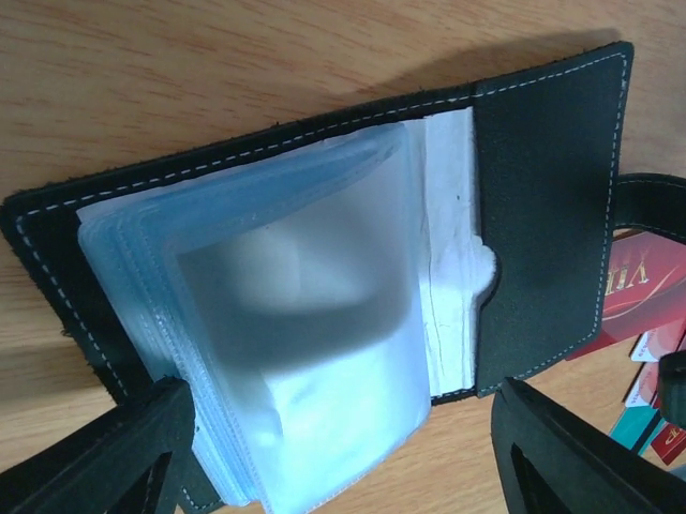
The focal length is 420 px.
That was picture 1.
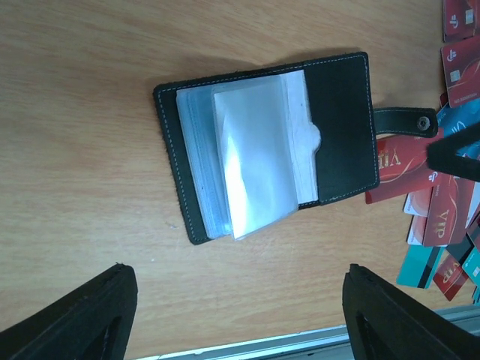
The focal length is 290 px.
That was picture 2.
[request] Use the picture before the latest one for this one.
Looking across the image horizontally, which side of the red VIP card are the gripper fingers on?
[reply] left
